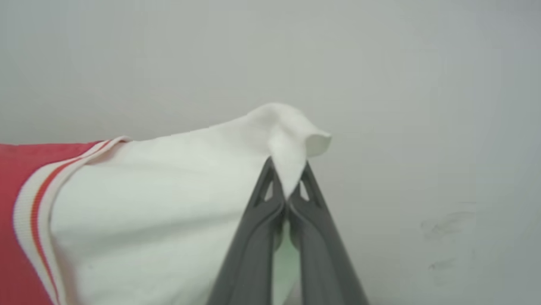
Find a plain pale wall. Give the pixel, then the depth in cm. (440,54), 36.3 cm
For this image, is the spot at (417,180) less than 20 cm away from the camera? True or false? false
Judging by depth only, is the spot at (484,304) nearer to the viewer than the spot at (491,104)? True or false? false
